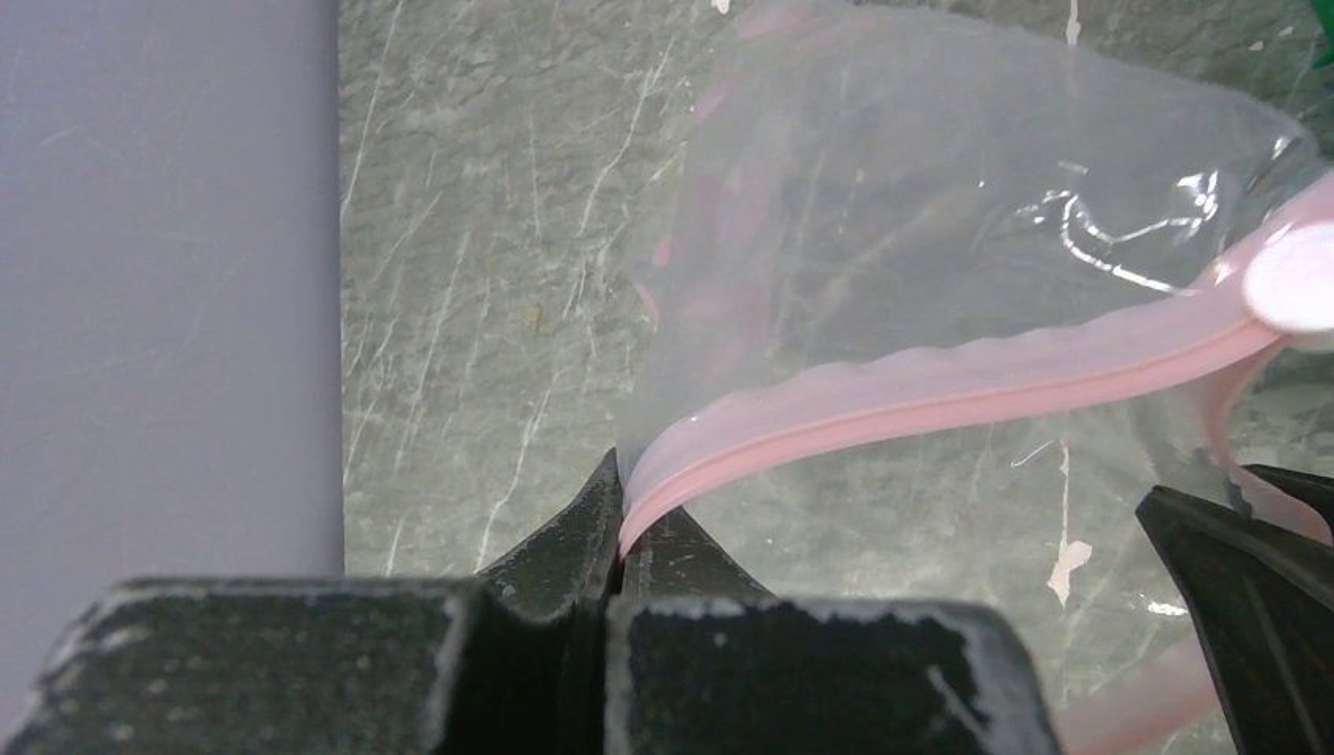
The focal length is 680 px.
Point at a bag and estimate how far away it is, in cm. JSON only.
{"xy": [974, 213], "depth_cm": 34.3}
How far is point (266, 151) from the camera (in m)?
0.505
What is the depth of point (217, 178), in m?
0.471
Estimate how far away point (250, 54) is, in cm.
49.3
